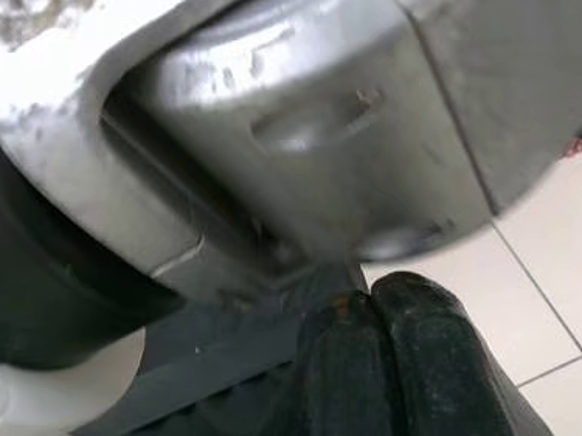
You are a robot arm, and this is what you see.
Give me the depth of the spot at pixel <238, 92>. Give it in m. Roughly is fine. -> Approximately 0.06 metres.
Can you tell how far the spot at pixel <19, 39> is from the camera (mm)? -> Approximately 63 millimetres.
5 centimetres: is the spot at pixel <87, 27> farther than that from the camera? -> Yes.
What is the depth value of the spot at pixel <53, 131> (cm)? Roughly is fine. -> Approximately 6 centimetres.
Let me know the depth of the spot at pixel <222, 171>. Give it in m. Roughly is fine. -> Approximately 0.07 metres.
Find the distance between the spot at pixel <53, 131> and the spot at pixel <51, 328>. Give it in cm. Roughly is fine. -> Approximately 3 centimetres.
